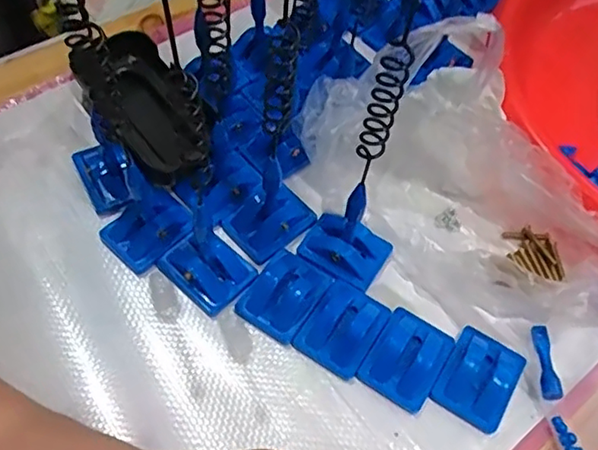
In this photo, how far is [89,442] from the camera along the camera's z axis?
22.7 cm

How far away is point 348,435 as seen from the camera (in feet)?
0.912

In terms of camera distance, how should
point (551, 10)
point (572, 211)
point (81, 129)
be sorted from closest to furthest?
point (572, 211) → point (81, 129) → point (551, 10)

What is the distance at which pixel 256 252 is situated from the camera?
0.322 m

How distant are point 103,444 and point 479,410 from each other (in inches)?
6.66

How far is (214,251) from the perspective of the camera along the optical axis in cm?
31.1

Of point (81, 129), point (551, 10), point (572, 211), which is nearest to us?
point (572, 211)

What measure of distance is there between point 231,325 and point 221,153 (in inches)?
3.72

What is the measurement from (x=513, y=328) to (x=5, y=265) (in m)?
0.263

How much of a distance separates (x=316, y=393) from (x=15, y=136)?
0.751 feet

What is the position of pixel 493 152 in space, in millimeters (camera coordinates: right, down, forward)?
(102, -38, 312)

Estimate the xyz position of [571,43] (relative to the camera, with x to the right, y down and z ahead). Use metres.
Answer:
(0.198, -0.131, 0.430)

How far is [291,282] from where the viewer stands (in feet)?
1.005

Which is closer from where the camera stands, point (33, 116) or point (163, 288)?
point (163, 288)

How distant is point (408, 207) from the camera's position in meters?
0.350

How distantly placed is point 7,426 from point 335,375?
14.3cm

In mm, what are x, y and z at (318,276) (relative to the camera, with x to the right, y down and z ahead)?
(10, 27, 313)

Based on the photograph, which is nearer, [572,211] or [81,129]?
[572,211]

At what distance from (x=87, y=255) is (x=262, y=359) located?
10.8 cm

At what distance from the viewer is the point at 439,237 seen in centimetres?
34.0

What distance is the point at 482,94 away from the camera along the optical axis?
1.148 ft

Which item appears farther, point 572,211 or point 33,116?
point 33,116

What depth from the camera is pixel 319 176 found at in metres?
0.332
